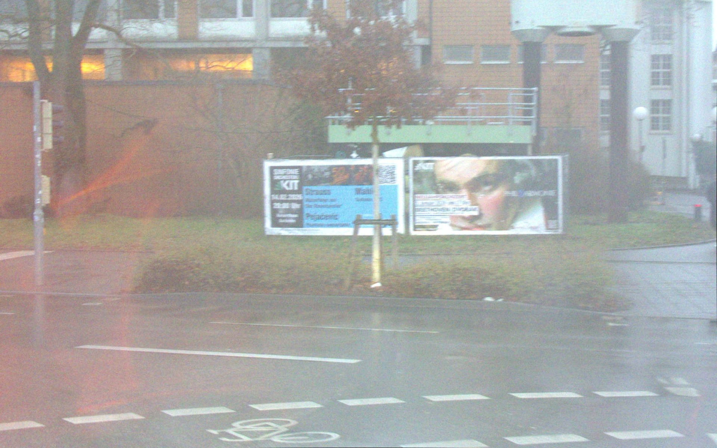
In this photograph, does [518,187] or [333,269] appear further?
[518,187]

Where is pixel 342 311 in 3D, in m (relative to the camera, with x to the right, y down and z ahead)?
(-0.21, 1.38, 19.31)

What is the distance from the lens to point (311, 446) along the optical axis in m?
8.18

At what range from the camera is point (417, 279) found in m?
19.0

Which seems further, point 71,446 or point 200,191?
point 200,191

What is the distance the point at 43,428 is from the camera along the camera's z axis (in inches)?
341

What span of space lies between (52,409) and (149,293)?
11.0 m

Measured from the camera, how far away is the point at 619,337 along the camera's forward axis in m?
18.1

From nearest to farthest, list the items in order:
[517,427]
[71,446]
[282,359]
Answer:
[71,446]
[517,427]
[282,359]

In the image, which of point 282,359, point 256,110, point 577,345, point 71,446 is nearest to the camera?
point 71,446

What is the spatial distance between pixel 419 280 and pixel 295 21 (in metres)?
40.2

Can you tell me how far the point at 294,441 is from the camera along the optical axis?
837 cm

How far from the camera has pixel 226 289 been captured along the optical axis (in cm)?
2009

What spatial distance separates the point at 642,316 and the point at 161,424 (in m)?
10.5

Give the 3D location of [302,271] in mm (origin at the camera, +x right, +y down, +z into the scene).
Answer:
(-831, 809, 19886)

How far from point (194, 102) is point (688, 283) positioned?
26530mm

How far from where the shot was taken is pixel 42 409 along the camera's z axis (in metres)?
9.35

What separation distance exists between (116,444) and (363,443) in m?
1.60

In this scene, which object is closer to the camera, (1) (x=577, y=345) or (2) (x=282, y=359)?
(2) (x=282, y=359)

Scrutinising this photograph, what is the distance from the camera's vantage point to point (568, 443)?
8.37m

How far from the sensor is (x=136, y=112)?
148 ft

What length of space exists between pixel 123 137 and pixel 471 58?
1828 cm

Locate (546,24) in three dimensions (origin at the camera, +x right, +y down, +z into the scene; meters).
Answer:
(5.23, -5.32, 35.09)
